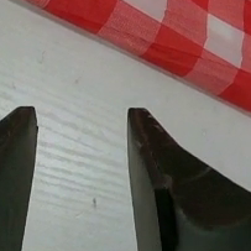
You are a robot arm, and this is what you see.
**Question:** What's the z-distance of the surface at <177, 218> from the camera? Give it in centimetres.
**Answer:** 7.0 cm

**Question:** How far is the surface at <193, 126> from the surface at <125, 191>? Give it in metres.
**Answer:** 0.064 m

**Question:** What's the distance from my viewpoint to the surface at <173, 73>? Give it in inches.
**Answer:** 11.5 in

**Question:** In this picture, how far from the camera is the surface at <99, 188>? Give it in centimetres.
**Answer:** 25.9 cm

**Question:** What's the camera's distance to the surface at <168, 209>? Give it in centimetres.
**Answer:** 7.7 cm

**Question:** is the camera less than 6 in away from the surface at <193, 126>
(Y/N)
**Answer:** N

